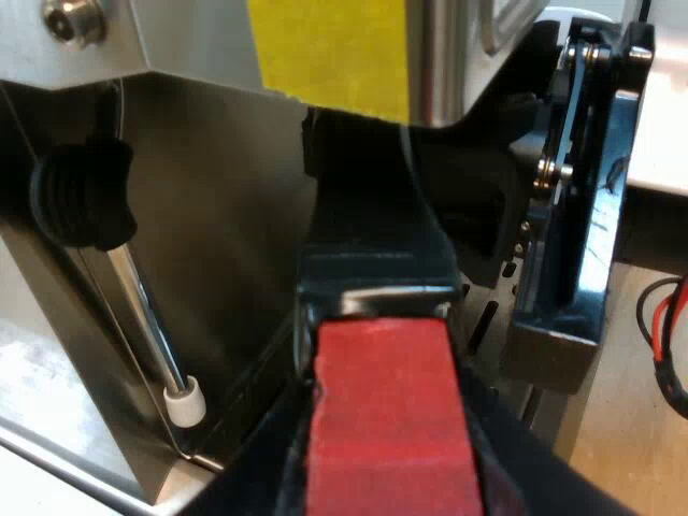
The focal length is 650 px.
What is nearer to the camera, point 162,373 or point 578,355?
point 578,355

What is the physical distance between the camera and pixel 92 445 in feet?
0.784

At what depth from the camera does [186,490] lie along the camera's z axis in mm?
79

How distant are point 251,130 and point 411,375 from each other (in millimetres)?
171

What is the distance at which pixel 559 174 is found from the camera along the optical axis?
0.182 metres

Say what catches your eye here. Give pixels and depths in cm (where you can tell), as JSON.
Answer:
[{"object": "ribbed black grip", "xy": [81, 199], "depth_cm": 16.9}, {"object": "espresso machine", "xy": [215, 247], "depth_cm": 23.9}, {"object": "handle", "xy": [366, 215]}, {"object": "steam wand", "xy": [151, 323], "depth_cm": 20.8}]

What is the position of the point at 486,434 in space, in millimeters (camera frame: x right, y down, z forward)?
(18, 22, 90)

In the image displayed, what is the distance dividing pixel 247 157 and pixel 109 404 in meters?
0.100

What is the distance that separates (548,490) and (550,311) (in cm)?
9.3

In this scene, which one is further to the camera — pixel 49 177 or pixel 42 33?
pixel 49 177

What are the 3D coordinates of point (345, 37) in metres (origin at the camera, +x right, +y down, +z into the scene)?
(-0.001, -0.033, 0.090)

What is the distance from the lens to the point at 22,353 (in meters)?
0.218

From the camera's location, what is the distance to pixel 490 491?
0.078 m

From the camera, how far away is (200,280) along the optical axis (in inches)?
9.25

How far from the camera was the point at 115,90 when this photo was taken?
182mm

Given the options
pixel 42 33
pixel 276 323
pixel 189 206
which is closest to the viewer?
pixel 42 33

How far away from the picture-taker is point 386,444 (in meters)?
0.082

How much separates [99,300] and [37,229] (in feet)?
0.101
